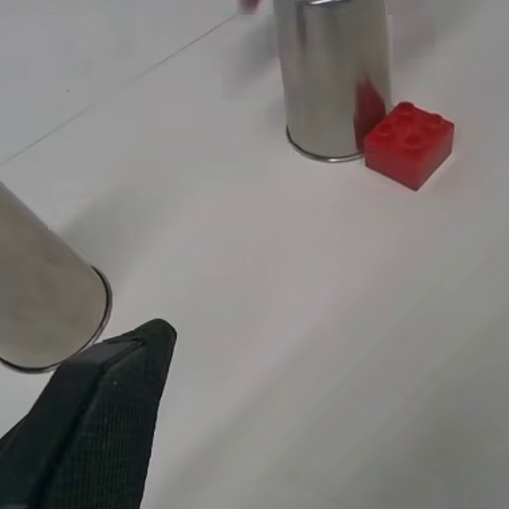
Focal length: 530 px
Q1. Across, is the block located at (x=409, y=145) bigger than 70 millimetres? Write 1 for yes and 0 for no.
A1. 0

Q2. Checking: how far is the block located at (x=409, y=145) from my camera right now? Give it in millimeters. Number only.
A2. 245

